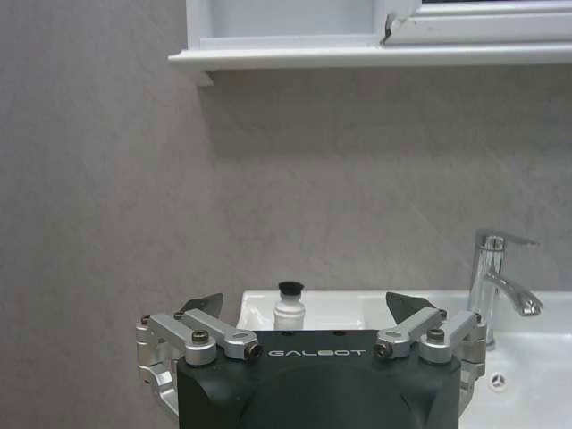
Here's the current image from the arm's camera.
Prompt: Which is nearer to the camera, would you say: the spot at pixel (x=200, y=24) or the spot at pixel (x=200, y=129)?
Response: the spot at pixel (x=200, y=24)

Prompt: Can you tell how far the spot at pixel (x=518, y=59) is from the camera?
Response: approx. 0.481 metres

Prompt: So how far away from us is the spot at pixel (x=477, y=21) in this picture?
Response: approx. 0.464 metres

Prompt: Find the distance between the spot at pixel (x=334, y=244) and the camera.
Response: approx. 0.632 metres

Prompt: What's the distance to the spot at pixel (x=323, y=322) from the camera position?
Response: approx. 0.600 metres

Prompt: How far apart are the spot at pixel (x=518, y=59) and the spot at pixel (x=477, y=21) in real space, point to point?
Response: approx. 0.080 metres

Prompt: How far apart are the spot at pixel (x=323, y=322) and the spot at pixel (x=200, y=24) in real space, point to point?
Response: approx. 0.504 metres

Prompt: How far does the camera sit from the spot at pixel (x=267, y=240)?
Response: approx. 0.637 metres

